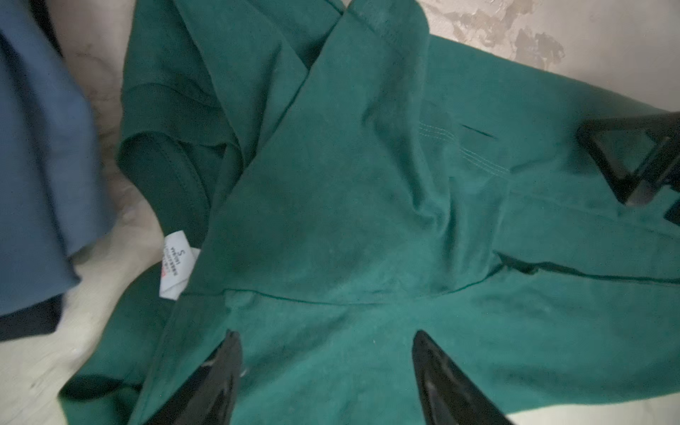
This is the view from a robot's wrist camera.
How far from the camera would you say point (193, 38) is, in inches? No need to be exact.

5

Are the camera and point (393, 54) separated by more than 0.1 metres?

Yes

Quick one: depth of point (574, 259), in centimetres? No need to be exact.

21

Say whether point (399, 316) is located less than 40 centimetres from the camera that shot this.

Yes

